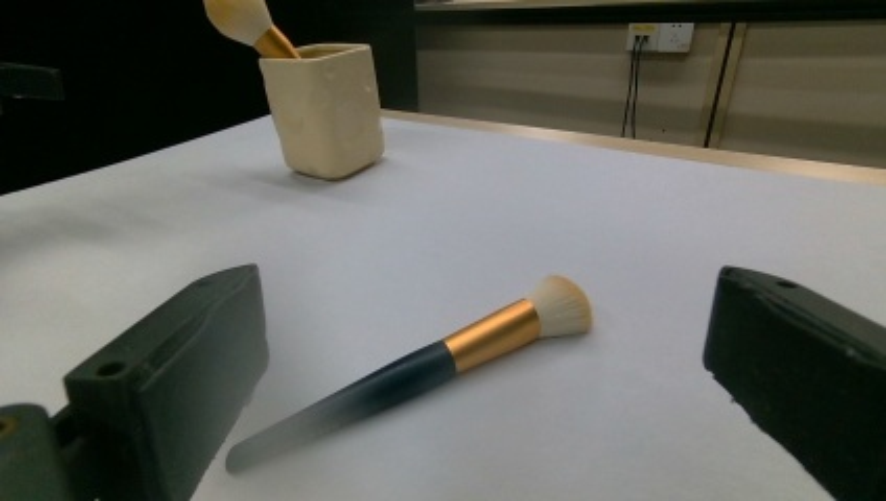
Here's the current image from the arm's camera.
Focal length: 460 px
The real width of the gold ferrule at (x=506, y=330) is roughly 1.8 centimeters.
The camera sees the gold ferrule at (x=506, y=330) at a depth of 20.9 centimeters.
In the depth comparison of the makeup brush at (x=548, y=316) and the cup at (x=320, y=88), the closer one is the makeup brush.
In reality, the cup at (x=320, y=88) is 9.5 centimeters wide.
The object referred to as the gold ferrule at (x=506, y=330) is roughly 4.3 centimeters long.
